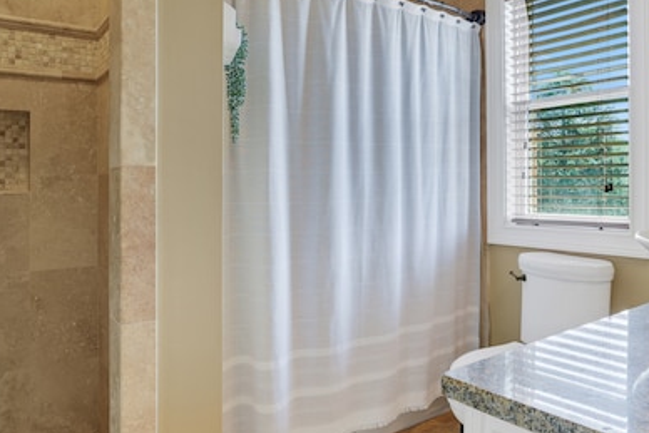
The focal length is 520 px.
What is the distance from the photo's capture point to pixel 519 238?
245 centimetres

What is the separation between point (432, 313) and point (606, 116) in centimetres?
118

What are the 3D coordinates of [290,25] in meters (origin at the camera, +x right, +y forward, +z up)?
(-0.13, 2.00, 0.75)

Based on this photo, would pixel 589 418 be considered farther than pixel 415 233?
No

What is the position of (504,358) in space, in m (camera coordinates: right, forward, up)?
(0.29, 0.82, -0.23)

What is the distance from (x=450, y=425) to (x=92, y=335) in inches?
68.4

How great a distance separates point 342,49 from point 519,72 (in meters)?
0.95

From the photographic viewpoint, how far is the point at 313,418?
2146 mm

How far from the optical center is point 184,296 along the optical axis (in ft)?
5.22

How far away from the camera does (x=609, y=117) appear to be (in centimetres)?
211

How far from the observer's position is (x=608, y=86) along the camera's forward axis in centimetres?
210

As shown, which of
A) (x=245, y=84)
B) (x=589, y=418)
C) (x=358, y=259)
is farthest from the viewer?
(x=358, y=259)

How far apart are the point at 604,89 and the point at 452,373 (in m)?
1.84

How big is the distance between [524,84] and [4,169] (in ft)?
7.90

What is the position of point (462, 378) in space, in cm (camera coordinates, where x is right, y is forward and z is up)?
(20, 75, -23)

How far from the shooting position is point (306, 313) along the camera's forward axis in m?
2.12

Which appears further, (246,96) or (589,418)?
(246,96)

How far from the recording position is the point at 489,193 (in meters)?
2.57

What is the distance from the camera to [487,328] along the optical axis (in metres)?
2.65

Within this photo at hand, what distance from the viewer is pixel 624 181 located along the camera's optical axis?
2062 mm

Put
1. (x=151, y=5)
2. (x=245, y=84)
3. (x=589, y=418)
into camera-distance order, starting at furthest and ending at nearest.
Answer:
1. (x=245, y=84)
2. (x=151, y=5)
3. (x=589, y=418)

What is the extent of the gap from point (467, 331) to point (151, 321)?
1.65 m

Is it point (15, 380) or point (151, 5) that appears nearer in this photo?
point (151, 5)
